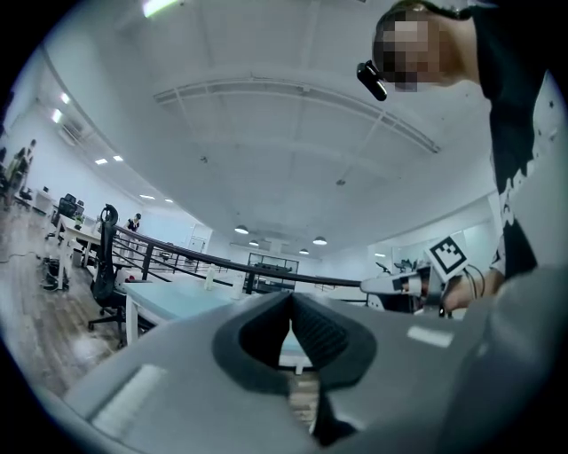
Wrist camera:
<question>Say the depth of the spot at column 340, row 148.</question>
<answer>About 2.6 metres.</answer>
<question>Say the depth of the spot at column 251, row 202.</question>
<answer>About 5.4 metres.</answer>
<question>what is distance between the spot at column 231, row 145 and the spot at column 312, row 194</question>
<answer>About 2.8 metres.</answer>
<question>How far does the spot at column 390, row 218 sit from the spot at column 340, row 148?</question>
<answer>About 2.2 metres.</answer>
